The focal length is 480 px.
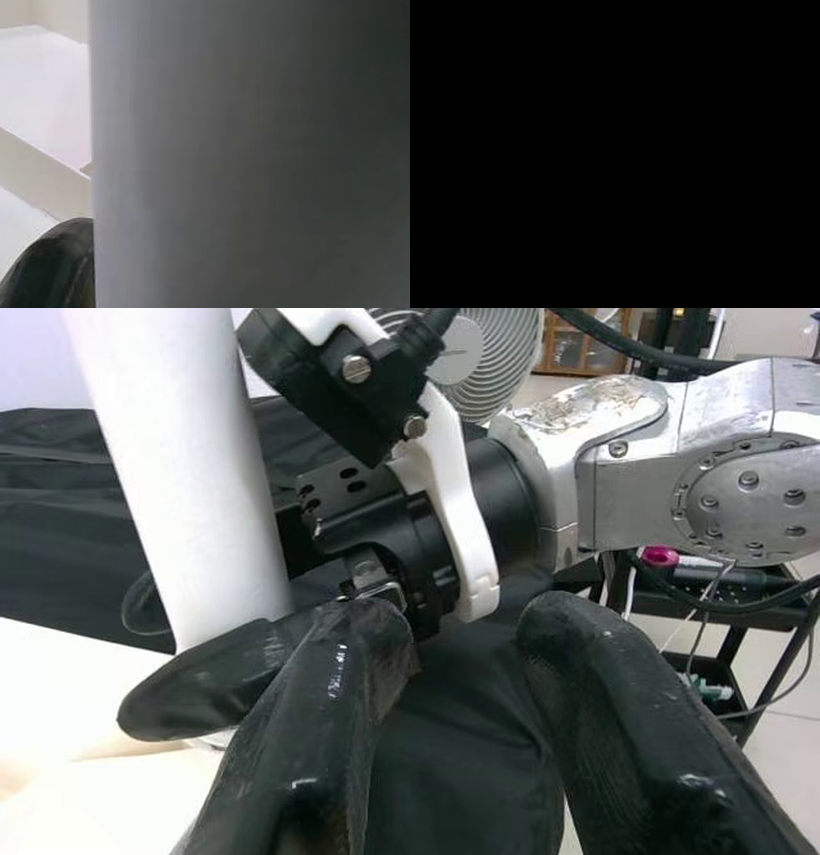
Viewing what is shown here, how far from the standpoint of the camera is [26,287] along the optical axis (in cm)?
6.3

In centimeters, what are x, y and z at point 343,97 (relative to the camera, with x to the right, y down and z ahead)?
(1.4, -0.6, 5.1)

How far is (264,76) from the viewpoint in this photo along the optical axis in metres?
0.051

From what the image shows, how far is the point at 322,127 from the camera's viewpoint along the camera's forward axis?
0.052m

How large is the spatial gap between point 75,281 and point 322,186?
3.7 cm

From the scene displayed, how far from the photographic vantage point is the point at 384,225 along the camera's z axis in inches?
2.33

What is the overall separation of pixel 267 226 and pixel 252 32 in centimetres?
2.2

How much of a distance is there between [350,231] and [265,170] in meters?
0.014

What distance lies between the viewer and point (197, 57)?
54mm

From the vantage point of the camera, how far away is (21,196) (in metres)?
0.177

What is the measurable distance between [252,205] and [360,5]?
23mm

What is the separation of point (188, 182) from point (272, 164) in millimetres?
11

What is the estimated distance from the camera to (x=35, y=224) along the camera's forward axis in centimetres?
16.7

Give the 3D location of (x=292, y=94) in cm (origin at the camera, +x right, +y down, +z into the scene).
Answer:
(0.9, -0.6, 5.1)

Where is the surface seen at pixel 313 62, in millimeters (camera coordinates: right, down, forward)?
(11, -9, 50)

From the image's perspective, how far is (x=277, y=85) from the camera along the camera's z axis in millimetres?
51

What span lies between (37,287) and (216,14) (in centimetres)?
4.3

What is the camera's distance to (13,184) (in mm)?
177
